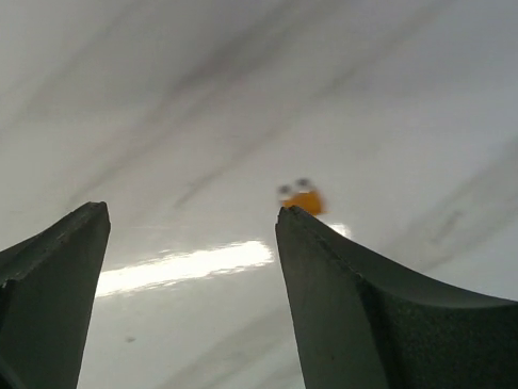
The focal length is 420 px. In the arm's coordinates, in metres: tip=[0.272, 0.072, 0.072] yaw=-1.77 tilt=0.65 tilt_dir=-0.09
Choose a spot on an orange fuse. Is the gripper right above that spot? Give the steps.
Orange fuse: at (305, 196)
Spot straight below the gripper: (199, 170)
Gap right in the image ≈ 0.053 m
Gap up in the image ≈ -0.013 m
Image right, in the arm's axes = (cos(yaw), sin(yaw)) = (cos(-1.77), sin(-1.77)) = (-0.198, -0.980)
Image up, in the arm's axes = (-sin(yaw), cos(yaw)) = (0.980, -0.198)
Move = gap right × image right + gap up × image up = 0.053 × (-0.198, -0.980) + (-0.013) × (0.980, -0.198) = (-0.023, -0.049) m
New position = tip + move = (0.272, 0.072) + (-0.023, -0.049) = (0.249, 0.023) m
Length of the move = √((-0.023)² + (-0.049)²) = 0.054 m
Lined up (within 0.02 m)? 0.054 ≥ 0.02, so no
